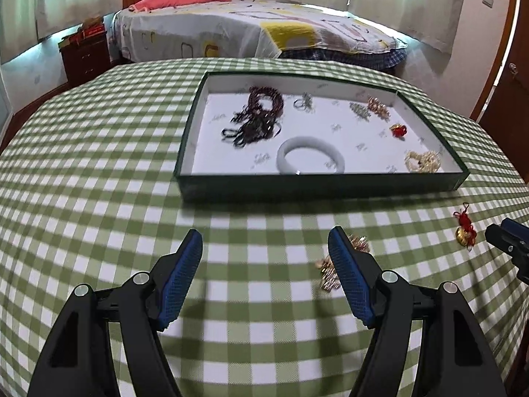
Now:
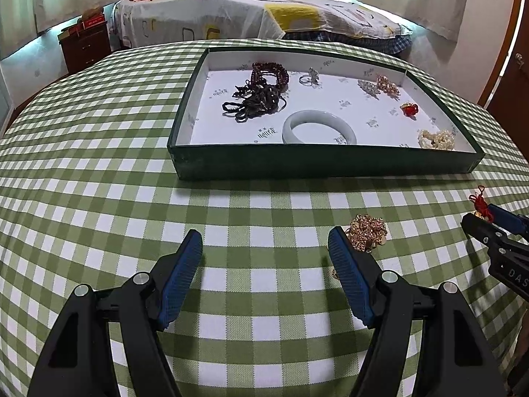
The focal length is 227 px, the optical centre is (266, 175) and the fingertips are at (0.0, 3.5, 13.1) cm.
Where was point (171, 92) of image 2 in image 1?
[173, 115]
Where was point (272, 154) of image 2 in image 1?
[267, 182]
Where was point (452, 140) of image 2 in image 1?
[438, 160]
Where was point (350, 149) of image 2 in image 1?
[338, 177]
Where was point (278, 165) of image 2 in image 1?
[273, 191]
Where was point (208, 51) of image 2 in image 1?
[208, 74]
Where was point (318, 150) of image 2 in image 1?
[309, 178]
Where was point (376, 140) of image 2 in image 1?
[364, 164]
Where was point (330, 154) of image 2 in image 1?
[320, 181]
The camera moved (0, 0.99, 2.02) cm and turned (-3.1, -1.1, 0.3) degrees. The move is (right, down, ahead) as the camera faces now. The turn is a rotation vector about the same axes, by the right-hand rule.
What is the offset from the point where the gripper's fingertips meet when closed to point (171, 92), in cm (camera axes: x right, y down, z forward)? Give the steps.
Same point in image 1: (173, 115)
Lens distortion: too large to triangulate
Estimated depth ≈ 24.6 cm
Right of the camera ≈ -11.5 cm
Down from the camera ≈ -10.0 cm
Offset = (right, down, depth) - fingertips = (-11.5, -10.0, 24.6) - (0.0, 3.5, 13.1) = (-11.5, -13.5, 11.5) cm
Between the fingers? no
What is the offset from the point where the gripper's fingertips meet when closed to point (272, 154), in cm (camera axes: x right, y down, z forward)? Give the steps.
Same point in image 1: (267, 182)
Lens distortion: small
With the camera's turn undone = (267, 182) rotated by (3.1, 1.1, -0.3) degrees = (271, 170)
Shift in y = 170 - 154 = 16 px
Pixels from centre = 170 - 175 = -5 px
Depth = (focal length * move down - pixels from centre * move ahead) / shift = (227 * 0.99 - (-5) * 2.02) / 16 = (224.73 - (-10.1)) / 16 = 234.83 / 16 = 14.7 cm
Right of the camera = (x - centre x) * depth / focal length = (272 - 266) * 14.7 / 227 = 0.4 cm
Down from the camera = (y - centre y) * depth / focal length = (154 - 175) * 14.7 / 227 = -1.4 cm
Offset = (right, down, depth) - fingertips = (0.4, -1.4, 14.7) - (0.0, 3.5, 13.1) = (0.4, -4.9, 1.6) cm
Between the fingers? no
